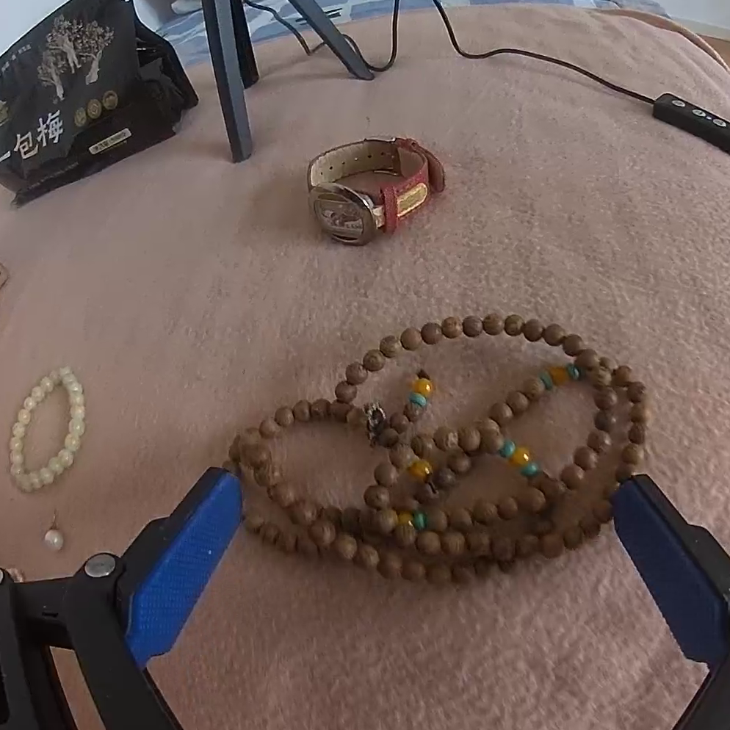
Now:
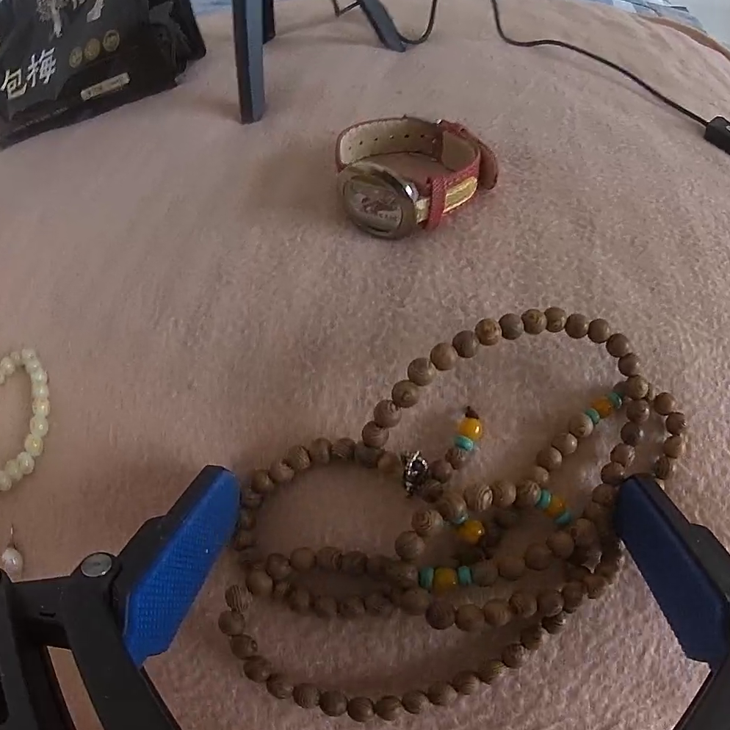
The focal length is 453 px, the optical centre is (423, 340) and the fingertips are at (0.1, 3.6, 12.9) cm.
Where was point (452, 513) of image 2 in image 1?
[407, 458]
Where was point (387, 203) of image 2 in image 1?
[350, 214]
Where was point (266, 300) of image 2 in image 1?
[258, 304]
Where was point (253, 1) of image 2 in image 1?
[229, 54]
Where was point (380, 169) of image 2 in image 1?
[341, 187]
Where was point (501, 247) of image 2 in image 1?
[449, 238]
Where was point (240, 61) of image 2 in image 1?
[225, 108]
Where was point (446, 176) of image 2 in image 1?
[397, 185]
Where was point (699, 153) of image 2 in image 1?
[645, 130]
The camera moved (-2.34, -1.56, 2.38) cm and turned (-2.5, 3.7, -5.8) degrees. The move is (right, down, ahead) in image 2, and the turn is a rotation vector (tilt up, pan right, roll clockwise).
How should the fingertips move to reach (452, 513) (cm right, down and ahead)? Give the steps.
Match in image 1: (407, 458)
Lens distortion: small
With the camera's turn undone = (407, 458) rotated by (2.5, -3.7, 5.8) degrees = (367, 434)
Shift in x = 367 - 452 = -85 px
Pixels from centre = 367 - 423 = -56 px
Depth = (focal length * move right - pixels from centre * move ahead) / shift = (453 * (-2.34) - (-56) * 2.38) / (-85) = (-1060.02 - (-133.28)) / (-85) = -926.74 / (-85) = 10.9 cm
Right of the camera ~ 0.7 cm
Down from the camera ~ 4.4 cm
From the fingertips = (right, down, depth) - fingertips = (0.7, 4.4, 10.9) - (0.1, 3.6, 12.9) = (0.6, 0.8, -2.0) cm
Between the fingers? yes
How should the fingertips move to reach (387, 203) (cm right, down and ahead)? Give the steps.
Match in image 1: (350, 214)
Lens distortion: small
With the camera's turn undone = (350, 214) rotated by (2.5, -3.7, 5.8) degrees = (333, 182)
Shift in x = 333 - 387 = -54 px
Pixels from centre = 333 - 423 = -90 px
Depth = (focal length * move right - pixels from centre * move ahead) / shift = (453 * (-2.34) - (-90) * 2.38) / (-54) = (-1060.02 - (-214.2)) / (-54) = -845.82 / (-54) = 15.7 cm
Right of the camera ~ -1.3 cm
Down from the camera ~ -4.9 cm
From the fingertips = (right, down, depth) - fingertips = (-1.3, -4.9, 15.7) - (0.1, 3.6, 12.9) = (-1.4, -8.5, 2.8) cm
Between the fingers? no
